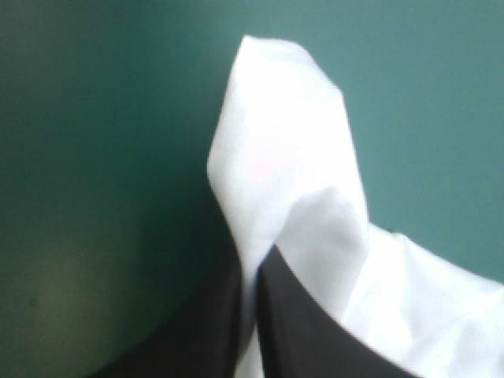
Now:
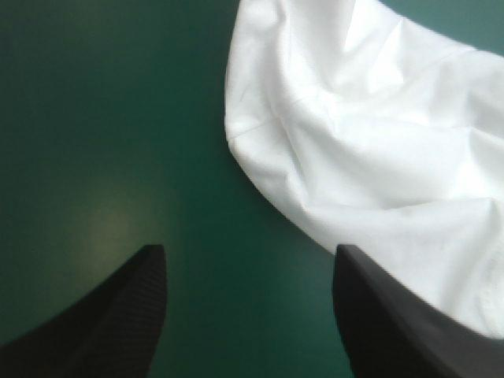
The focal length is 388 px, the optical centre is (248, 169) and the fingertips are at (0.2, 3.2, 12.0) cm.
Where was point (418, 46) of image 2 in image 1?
[431, 288]
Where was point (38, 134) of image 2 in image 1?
out of view
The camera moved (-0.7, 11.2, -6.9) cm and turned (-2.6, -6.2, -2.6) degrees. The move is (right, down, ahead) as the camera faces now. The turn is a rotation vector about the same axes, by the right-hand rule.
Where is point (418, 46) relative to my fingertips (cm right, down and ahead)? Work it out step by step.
In image 1: (431, 288)
Lens distortion: small
With the camera's turn undone = (431, 288) rotated by (2.6, 6.2, 2.6) degrees = (477, 285)
Shift in y = 285 - 46 = 239 px
Pixels from centre = 285 - 169 = 116 px
Depth = (focal length * move down - pixels from centre * move ahead) / shift = (388 * 11.2 - 116 * (-6.9)) / 239 = (4345.6 - (-800.4)) / 239 = 5146 / 239 = 21.5 cm
Right of the camera = (x - centre x) * depth / focal length = (418 - 248) * 21.5 / 388 = 9.4 cm
Down from the camera = (y - centre y) * depth / focal length = (46 - 169) * 21.5 / 388 = -6.8 cm
Offset = (right, down, depth) - fingertips = (9.4, -6.8, 21.5) - (0.2, 3.2, 12.0) = (9.2, -10.0, 9.5) cm
Between the fingers? no
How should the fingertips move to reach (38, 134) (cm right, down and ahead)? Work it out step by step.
In image 1: out of view, so can't triangulate
Estimated depth ~ 24.2 cm
Right of the camera ~ -12.9 cm
Down from the camera ~ -2.2 cm
Offset = (right, down, depth) - fingertips = (-12.9, -2.2, 24.2) - (0.2, 3.2, 12.0) = (-13.1, -5.4, 12.2) cm
Between the fingers? no
